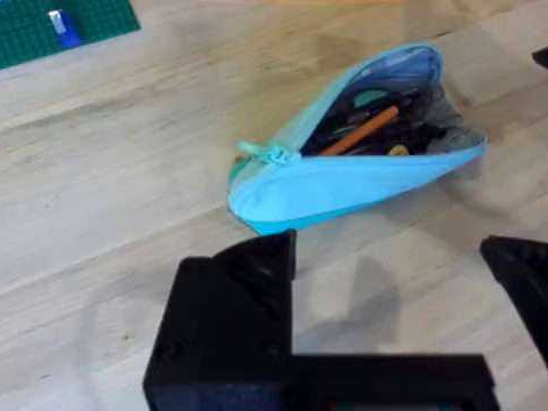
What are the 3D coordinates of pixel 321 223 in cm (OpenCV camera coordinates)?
(4.6, 1.7, 40.2)

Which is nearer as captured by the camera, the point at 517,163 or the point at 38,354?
the point at 38,354

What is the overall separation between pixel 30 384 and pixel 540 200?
51.7 centimetres

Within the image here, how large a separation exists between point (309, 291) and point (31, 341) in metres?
0.238

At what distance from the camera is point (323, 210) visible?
37.6 cm

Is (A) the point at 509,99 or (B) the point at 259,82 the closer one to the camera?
(B) the point at 259,82

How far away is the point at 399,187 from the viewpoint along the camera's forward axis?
14.59 inches

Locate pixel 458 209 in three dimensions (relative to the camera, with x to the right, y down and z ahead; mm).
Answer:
(192, 4, 424)

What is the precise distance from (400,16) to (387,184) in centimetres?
22.5

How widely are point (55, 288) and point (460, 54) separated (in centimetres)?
47.6

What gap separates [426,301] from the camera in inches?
15.69

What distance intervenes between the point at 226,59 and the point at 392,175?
0.681 feet

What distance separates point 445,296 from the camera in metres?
0.402

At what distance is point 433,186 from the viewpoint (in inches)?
16.76

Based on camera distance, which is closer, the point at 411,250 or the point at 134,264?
the point at 134,264

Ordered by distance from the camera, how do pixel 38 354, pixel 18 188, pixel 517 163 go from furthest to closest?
pixel 517 163
pixel 18 188
pixel 38 354

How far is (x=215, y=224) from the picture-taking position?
1.279 feet

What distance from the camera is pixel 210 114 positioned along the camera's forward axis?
1.349 feet

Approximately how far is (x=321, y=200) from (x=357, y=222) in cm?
6.5

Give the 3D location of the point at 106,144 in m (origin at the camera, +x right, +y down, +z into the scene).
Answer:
(-0.153, -0.056, 0.393)

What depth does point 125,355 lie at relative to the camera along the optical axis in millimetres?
358

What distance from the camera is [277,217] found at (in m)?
0.365

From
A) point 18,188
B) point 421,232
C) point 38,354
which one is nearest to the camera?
point 38,354
